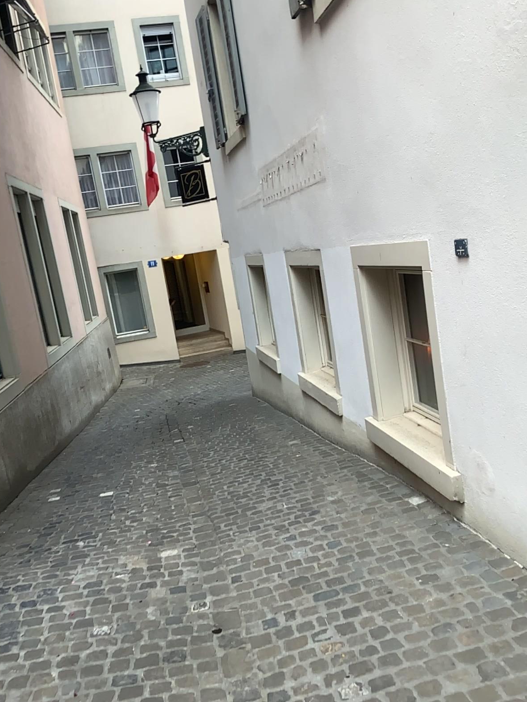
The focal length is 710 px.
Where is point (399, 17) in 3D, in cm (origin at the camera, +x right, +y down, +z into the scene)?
(60, -149, 318)

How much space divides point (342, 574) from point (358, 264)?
222 cm

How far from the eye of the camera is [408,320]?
14.5 ft

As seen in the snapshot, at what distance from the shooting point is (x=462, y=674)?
237 cm

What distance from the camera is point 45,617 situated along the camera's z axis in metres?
3.32

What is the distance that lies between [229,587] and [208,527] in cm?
95

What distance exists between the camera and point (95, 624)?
320 cm

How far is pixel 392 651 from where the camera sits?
102 inches

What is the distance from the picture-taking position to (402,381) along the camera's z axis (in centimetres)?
455

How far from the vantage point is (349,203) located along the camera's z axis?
445 cm

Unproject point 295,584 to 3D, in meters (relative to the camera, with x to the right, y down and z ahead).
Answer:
(0.15, 1.08, 3.29)

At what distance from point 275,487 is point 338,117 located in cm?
248

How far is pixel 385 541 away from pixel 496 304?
1.39 m

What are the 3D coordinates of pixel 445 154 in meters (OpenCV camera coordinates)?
(0.77, -0.83, 3.00)

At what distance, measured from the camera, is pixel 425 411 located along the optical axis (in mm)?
4279

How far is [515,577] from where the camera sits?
9.55 ft

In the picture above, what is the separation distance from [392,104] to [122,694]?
283cm
